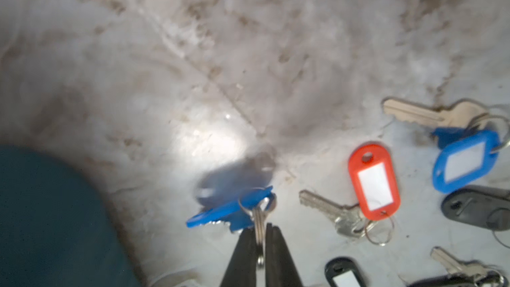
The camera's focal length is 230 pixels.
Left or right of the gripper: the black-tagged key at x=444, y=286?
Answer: Horizontally, the black-tagged key at x=444, y=286 is offset from the gripper to the right.
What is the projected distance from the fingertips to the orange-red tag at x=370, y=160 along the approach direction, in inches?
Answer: The fingertips would draw even with the orange-red tag at x=370, y=160 after a forward move of 1.2 in.
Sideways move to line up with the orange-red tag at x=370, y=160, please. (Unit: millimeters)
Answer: Compared with the fingertips, the orange-red tag at x=370, y=160 sits off to the side by 55 mm right.
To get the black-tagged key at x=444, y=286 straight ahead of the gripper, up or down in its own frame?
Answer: To aim directly at the black-tagged key at x=444, y=286, the end effector must shift, in its own frame, down.
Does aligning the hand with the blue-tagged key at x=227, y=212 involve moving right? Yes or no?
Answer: no
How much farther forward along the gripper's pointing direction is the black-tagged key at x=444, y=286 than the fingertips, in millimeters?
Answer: Along the tool axis, the black-tagged key at x=444, y=286 sits beyond the tool tip by 31 mm.
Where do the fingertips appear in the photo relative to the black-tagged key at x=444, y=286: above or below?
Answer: In the photo, the fingertips are above the black-tagged key at x=444, y=286.
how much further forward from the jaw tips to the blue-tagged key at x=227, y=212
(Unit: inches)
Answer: To be level with the blue-tagged key at x=227, y=212, the gripper must still advance 0.8 in.
